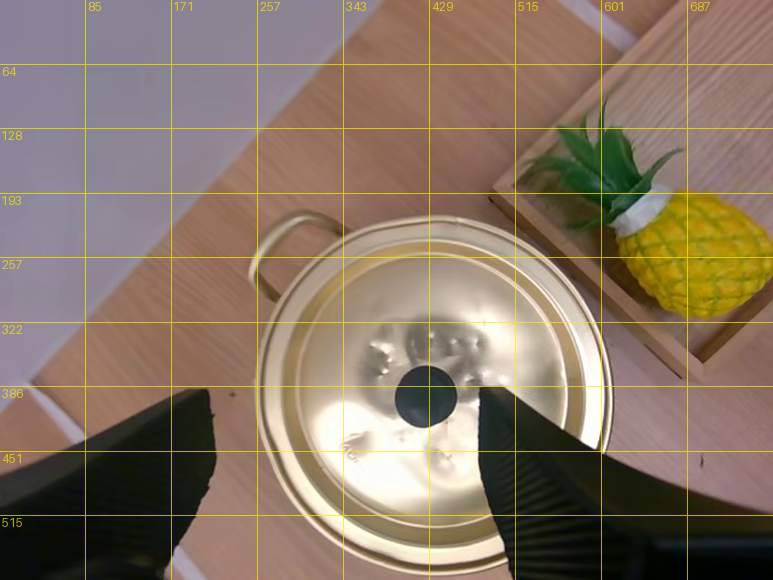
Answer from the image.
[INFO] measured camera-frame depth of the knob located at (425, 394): 18 centimeters.
